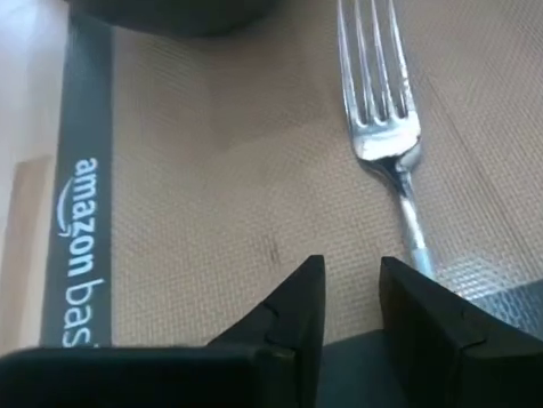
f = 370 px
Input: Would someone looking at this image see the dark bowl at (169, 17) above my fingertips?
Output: Yes.
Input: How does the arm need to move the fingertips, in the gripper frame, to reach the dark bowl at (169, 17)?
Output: Left by 2.9 inches; up by 3.0 inches; forward by 3.1 inches.
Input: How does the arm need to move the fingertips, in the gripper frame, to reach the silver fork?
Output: Right by 0.5 inches; up by 1.4 inches; forward by 1.7 inches.
